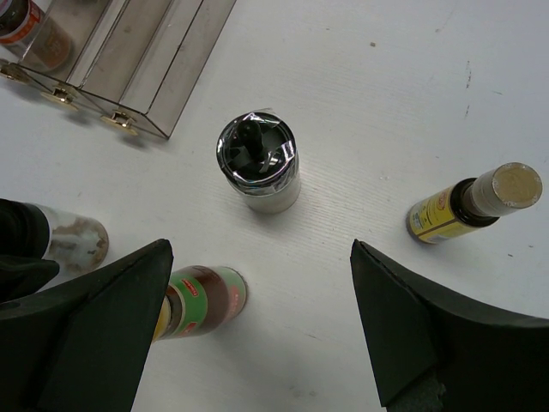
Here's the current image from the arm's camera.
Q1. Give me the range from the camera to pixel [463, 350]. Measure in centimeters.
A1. 6.2

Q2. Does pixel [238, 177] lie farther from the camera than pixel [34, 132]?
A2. no

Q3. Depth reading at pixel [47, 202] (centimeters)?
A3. 38.3

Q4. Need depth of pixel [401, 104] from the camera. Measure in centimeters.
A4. 36.5

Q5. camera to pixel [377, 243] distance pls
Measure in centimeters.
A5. 34.1

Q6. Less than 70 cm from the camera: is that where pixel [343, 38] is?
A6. yes

